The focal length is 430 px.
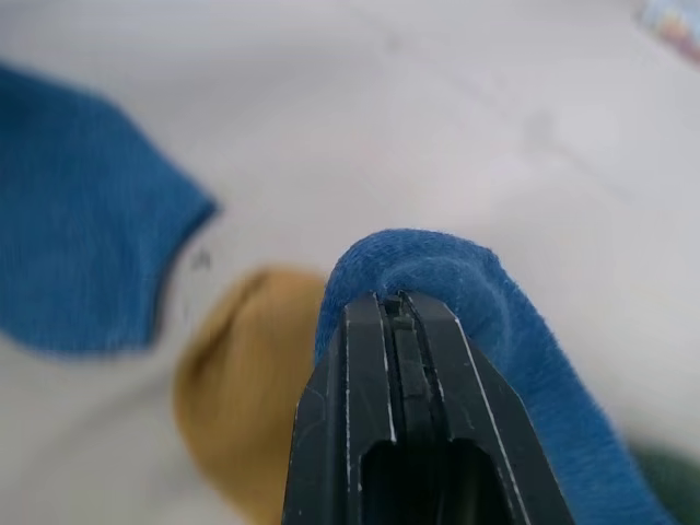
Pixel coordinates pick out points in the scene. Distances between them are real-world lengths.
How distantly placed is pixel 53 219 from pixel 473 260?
0.158 meters

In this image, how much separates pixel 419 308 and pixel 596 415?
68 mm

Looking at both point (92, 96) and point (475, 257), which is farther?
point (92, 96)

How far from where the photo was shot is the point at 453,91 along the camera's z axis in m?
0.272

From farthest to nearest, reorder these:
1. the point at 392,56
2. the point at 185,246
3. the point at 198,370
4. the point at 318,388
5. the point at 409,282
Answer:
1. the point at 392,56
2. the point at 185,246
3. the point at 198,370
4. the point at 409,282
5. the point at 318,388

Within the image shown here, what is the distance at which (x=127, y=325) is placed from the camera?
0.147m

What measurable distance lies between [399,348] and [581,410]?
0.235ft

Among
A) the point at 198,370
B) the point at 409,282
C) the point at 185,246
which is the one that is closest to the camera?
the point at 409,282

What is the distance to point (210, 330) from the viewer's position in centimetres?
14.7

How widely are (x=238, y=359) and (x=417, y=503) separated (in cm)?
8.4

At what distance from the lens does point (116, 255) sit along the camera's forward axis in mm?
162

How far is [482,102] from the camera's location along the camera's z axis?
27.0 cm

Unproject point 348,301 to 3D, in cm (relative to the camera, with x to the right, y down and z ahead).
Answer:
(0.1, 0.9, 9.7)

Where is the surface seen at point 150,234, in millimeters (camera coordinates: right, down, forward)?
(-77, -11, 170)

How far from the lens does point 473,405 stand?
60 mm

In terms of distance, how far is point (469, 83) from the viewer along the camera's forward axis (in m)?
0.280

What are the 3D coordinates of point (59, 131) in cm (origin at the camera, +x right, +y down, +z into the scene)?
(-12.9, -5.9, 19.4)

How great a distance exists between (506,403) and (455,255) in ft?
0.170

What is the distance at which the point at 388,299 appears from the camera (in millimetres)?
95

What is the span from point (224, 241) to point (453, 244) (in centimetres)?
10.5

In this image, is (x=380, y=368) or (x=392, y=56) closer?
(x=380, y=368)

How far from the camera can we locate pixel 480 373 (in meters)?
0.065
